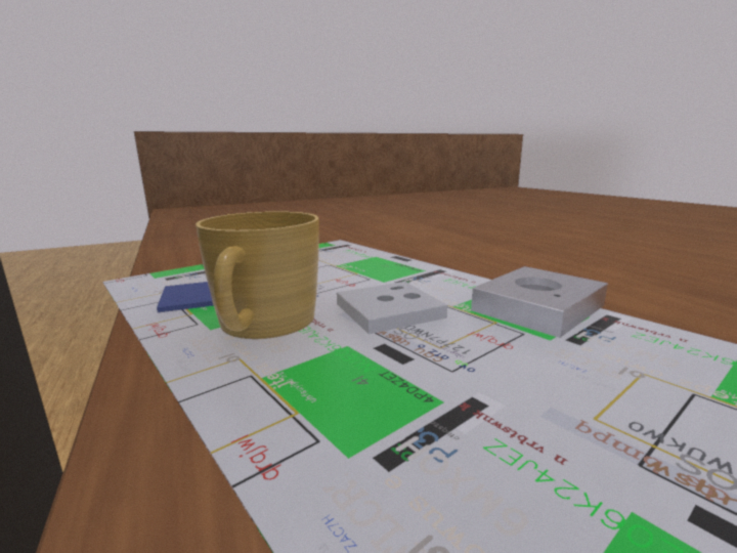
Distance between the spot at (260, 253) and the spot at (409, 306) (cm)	11.7
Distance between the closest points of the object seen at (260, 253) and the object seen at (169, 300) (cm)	1.6
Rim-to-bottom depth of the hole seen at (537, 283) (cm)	0.7
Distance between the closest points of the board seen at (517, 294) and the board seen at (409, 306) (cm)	2.6
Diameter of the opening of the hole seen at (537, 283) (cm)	3.5
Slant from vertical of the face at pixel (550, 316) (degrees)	0
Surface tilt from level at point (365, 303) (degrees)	0
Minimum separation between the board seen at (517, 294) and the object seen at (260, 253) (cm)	12.1
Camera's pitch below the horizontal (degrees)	17
